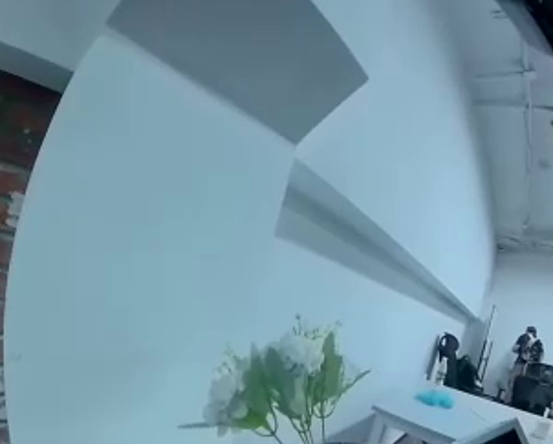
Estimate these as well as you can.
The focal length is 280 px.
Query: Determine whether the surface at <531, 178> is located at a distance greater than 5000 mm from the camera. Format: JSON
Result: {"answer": false}
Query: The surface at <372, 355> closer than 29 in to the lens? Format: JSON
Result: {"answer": false}
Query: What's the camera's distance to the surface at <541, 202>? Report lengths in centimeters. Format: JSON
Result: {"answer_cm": 285.3}
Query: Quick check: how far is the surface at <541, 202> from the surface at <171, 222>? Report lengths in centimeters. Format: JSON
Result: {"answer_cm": 442.4}
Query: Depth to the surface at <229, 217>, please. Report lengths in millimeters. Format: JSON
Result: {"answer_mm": 504}
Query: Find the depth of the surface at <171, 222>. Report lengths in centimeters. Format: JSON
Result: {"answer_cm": 43.7}
